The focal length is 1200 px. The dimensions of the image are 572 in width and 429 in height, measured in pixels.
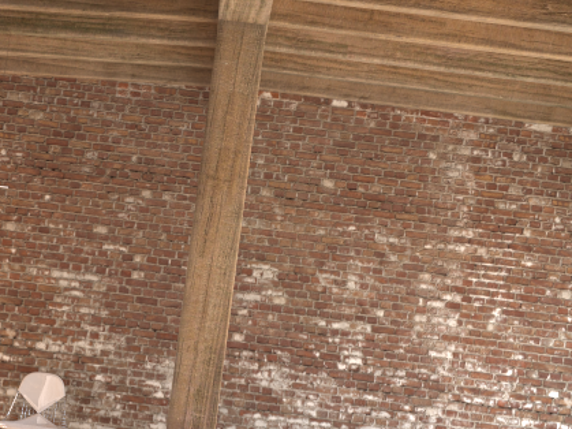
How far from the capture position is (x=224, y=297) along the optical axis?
23.2 feet

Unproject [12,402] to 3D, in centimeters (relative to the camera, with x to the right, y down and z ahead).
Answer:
(-219, 150, 946)

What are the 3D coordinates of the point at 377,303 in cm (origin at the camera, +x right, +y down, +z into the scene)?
(74, 73, 979)

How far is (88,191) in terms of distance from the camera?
974 cm

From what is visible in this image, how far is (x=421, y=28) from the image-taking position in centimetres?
824

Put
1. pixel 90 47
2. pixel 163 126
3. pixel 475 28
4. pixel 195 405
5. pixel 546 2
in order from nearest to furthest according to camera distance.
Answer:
pixel 195 405 → pixel 546 2 → pixel 475 28 → pixel 90 47 → pixel 163 126

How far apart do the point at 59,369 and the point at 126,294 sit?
81cm

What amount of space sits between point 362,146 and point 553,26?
8.37ft

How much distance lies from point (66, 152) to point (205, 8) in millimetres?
2217

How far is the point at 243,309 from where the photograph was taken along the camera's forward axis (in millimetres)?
9706

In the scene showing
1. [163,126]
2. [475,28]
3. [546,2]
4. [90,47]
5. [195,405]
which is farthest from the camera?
[163,126]

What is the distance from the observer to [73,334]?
9574 millimetres

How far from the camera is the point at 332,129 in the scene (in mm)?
9970

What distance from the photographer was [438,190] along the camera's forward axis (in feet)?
32.7

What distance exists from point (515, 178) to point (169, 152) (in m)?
2.81

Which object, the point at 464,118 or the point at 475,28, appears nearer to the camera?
the point at 475,28

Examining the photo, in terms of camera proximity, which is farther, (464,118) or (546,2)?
(464,118)

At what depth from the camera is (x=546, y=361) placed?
32.3 ft

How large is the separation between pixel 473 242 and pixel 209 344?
3.52 metres

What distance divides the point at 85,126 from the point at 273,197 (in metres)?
1.64

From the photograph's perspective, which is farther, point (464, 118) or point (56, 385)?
point (464, 118)

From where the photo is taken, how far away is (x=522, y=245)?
9950 millimetres

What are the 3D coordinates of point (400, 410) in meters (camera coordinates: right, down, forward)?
(0.93, 1.58, 9.68)
